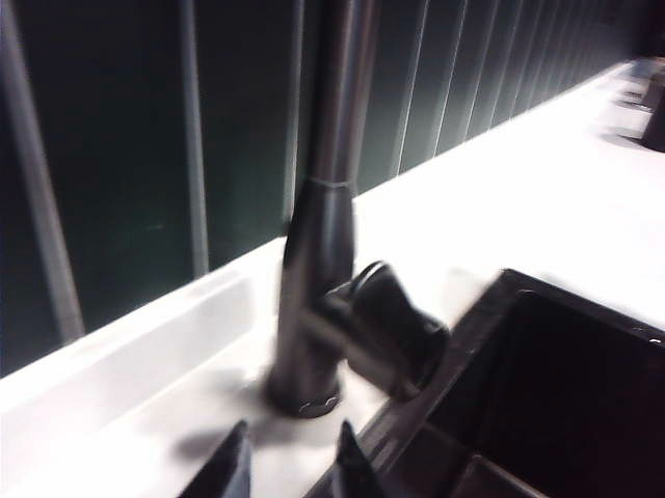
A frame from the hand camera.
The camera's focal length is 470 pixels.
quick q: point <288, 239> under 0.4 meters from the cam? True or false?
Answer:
True
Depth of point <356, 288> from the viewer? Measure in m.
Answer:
0.145 meters
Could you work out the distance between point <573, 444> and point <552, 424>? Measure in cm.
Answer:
2.4 centimeters
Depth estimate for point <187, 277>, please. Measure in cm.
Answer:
27.8 centimeters
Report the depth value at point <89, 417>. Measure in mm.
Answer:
239 millimeters
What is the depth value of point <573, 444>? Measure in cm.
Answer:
43.3 centimeters
